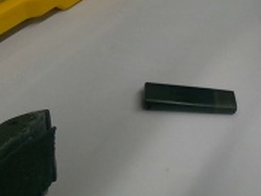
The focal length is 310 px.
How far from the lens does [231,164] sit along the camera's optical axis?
18.1cm

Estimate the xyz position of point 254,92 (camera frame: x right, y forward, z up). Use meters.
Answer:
(0.092, 0.217, 0.004)

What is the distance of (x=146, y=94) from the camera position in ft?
0.651

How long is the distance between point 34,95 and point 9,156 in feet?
0.461

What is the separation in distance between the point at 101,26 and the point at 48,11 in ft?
0.143

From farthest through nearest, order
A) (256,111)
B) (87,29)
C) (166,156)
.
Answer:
(87,29), (256,111), (166,156)

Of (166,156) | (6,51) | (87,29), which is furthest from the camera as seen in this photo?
(87,29)

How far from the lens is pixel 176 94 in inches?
7.88

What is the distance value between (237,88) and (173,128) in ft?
0.203

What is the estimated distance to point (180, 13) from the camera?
271mm

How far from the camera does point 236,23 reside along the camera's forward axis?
266mm

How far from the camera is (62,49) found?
235 mm

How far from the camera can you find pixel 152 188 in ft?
0.561

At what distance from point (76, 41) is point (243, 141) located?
14.1cm

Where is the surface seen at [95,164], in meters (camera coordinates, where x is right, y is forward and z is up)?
(-0.019, 0.179, -0.037)

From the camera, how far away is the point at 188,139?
0.191 m

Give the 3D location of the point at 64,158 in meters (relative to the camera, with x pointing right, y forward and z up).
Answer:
(-0.036, 0.181, -0.034)

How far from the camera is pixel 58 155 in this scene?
0.596ft

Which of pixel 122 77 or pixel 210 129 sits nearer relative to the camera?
pixel 210 129

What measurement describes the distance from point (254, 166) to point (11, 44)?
7.33 inches

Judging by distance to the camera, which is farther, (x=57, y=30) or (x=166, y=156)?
(x=57, y=30)

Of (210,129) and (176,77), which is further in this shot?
(176,77)

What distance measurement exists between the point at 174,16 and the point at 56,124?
0.141 meters
